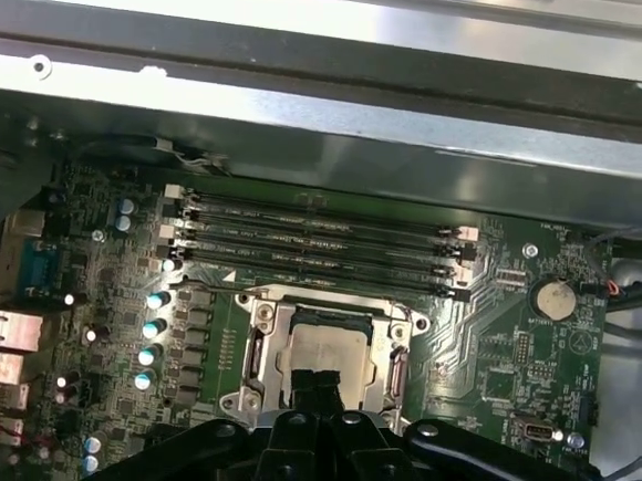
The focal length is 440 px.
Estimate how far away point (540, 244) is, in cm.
23.0
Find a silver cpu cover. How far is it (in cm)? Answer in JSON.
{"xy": [355, 336], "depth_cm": 22.2}
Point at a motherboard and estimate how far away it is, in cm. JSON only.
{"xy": [175, 299], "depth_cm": 23.1}
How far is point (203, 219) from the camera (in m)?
0.23
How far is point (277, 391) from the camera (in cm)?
22.0
